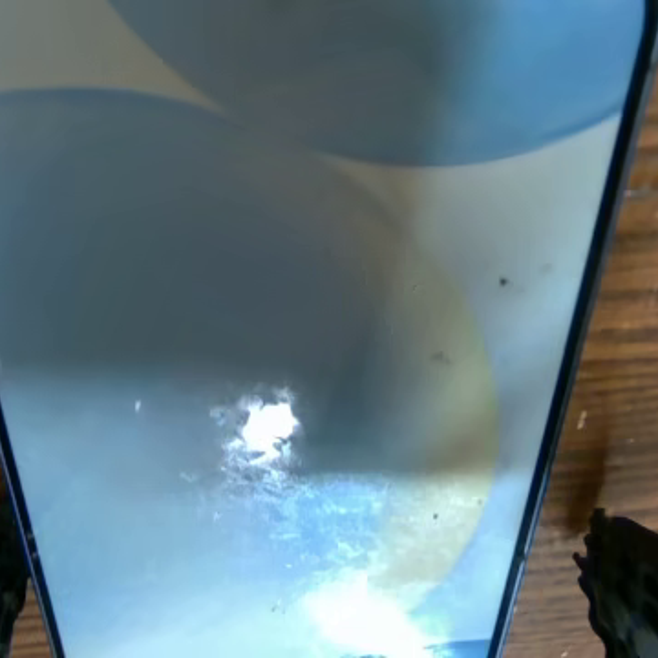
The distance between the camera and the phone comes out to 0.068 meters.
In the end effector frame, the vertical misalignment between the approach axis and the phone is 0.056 meters up.
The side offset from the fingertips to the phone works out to 0.003 meters to the left.
